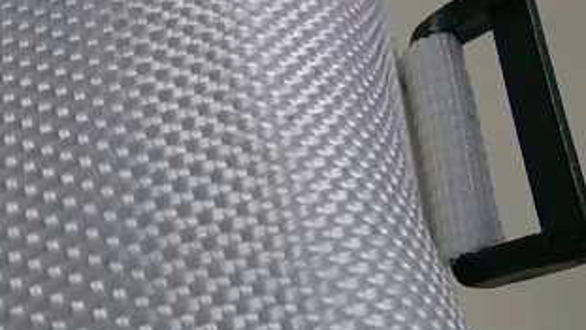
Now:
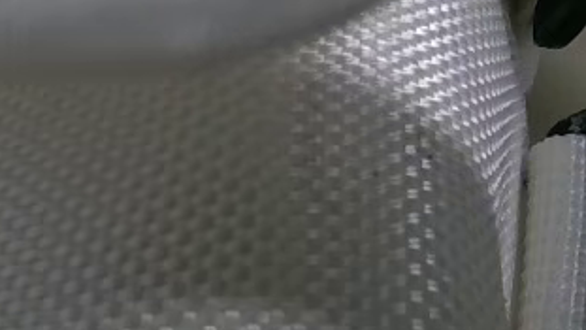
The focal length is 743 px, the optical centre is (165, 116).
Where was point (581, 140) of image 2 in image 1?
on the gripper
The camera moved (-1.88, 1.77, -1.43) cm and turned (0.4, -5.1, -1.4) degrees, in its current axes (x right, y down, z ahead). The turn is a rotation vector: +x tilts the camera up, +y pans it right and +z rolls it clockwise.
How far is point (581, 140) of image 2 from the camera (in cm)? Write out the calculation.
In image 1: it moves with the camera, so can't triangulate
Depth ≈ 9.1 cm
